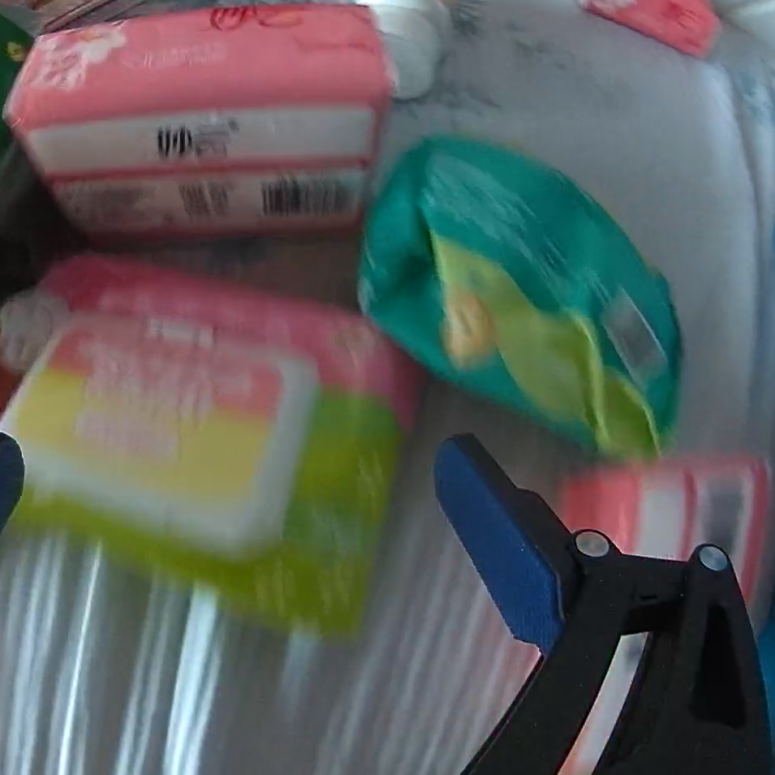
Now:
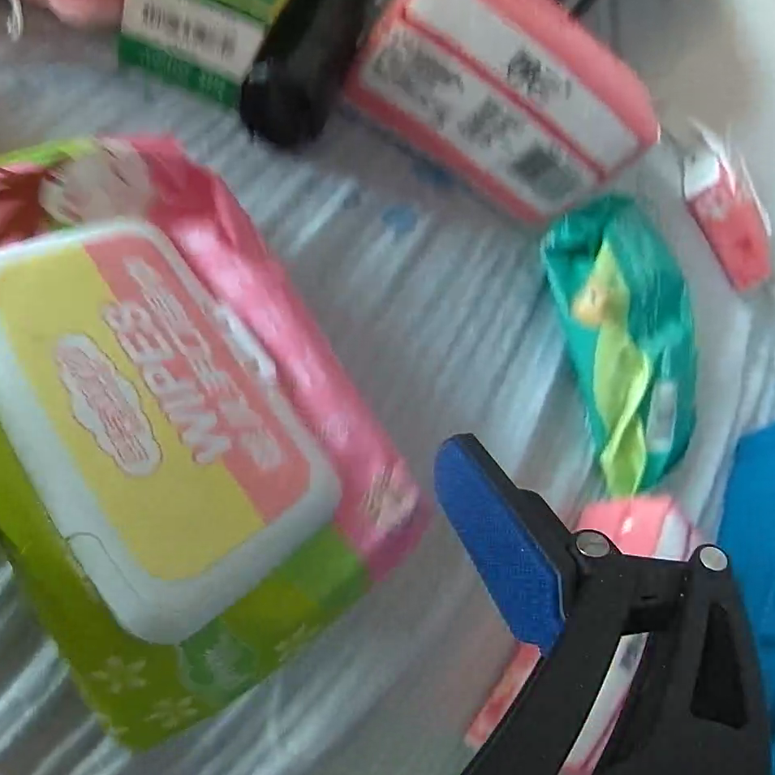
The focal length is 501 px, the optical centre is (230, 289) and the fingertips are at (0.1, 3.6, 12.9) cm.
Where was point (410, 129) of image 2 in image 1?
[157, 235]
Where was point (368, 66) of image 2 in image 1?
[72, 219]
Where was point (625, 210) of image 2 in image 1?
[430, 164]
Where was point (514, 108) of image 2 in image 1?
[205, 176]
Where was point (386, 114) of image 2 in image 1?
[129, 236]
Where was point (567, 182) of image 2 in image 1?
[335, 193]
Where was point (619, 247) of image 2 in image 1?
[450, 222]
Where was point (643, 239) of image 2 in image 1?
[476, 182]
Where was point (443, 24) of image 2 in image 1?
[75, 163]
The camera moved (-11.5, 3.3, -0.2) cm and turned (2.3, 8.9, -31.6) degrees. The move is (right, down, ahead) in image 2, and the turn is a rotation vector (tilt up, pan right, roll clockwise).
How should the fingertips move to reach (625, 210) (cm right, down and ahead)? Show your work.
Match in image 1: (430, 164)
Lens distortion: too large to triangulate
Depth by eye ≈ 16.2 cm
Right of the camera ≈ 16.8 cm
Down from the camera ≈ -3.4 cm
Offset = (right, down, depth) - fingertips = (16.8, -3.4, 16.2) - (0.1, 3.6, 12.9) = (16.7, -7.0, 3.3) cm
Would the fingertips close on that exact spot? no
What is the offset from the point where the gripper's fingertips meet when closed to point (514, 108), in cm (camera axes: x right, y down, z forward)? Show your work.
Match in image 1: (205, 176)
Lens distortion: too large to triangulate
Depth by eye ≈ 15.3 cm
Right of the camera ≈ 10.4 cm
Down from the camera ≈ -6.6 cm
Offset = (right, down, depth) - fingertips = (10.4, -6.6, 15.3) - (0.1, 3.6, 12.9) = (10.3, -10.2, 2.4) cm
Would the fingertips close on that exact spot? no
